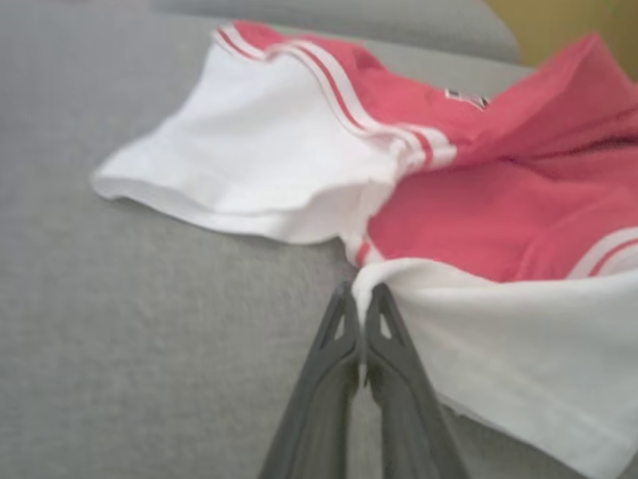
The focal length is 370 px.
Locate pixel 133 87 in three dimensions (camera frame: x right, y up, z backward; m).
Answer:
(-0.099, 0.082, -0.213)

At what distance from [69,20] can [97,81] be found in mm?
90

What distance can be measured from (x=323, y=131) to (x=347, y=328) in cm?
12.8

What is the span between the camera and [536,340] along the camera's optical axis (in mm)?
101

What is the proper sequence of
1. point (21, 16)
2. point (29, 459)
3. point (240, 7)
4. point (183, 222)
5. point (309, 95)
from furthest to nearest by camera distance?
point (240, 7) → point (21, 16) → point (309, 95) → point (183, 222) → point (29, 459)

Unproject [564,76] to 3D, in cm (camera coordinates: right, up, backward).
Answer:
(11.5, 7.7, -16.3)

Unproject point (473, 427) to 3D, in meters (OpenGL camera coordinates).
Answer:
(0.054, -0.066, -0.120)

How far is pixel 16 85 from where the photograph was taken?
0.657 feet

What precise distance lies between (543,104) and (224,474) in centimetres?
19.2

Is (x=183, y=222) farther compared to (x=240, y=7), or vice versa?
(x=240, y=7)

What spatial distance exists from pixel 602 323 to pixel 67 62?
283 millimetres

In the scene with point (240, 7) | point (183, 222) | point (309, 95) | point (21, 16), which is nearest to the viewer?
point (183, 222)

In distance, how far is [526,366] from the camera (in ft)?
0.341

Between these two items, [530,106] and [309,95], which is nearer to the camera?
[530,106]

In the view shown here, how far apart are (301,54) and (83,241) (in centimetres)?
13.3

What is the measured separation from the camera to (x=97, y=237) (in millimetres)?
145

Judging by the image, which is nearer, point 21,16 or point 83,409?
point 83,409

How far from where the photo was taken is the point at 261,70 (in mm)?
198

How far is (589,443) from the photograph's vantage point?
0.347ft

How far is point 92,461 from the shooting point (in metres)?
0.102

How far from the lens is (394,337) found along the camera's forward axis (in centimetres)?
8.2

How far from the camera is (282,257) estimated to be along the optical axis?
0.151m

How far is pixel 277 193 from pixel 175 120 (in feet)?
0.194
